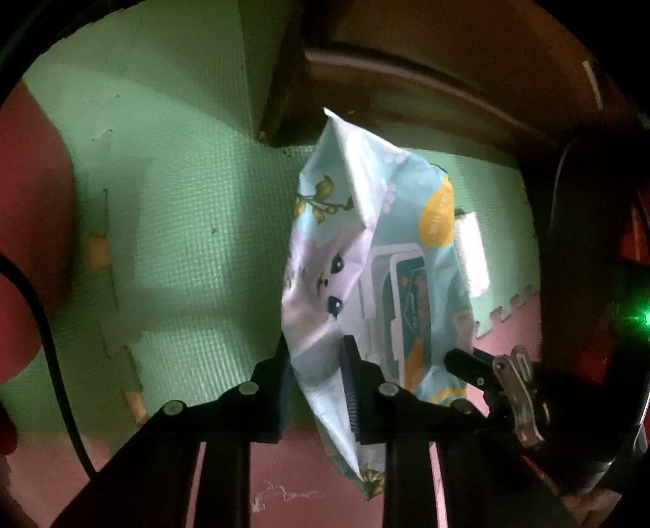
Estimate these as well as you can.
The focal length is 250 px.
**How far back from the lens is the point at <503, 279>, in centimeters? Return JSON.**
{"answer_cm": 25.4}

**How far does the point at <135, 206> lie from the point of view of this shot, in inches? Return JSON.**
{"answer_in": 5.5}

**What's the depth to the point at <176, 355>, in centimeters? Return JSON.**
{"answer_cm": 14.9}

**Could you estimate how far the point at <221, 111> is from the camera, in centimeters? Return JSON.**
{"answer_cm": 15.9}

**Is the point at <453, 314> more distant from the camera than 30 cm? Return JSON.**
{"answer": false}

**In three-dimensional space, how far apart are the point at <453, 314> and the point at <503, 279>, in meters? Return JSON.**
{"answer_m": 0.158}

